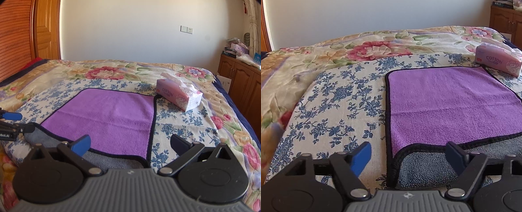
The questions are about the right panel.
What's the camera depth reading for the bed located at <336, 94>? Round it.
37 centimetres
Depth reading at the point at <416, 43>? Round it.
75 centimetres
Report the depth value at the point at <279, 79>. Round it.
51 centimetres
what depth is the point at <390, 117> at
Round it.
28 centimetres
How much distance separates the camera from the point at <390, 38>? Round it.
79 centimetres
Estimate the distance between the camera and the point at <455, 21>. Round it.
154 centimetres
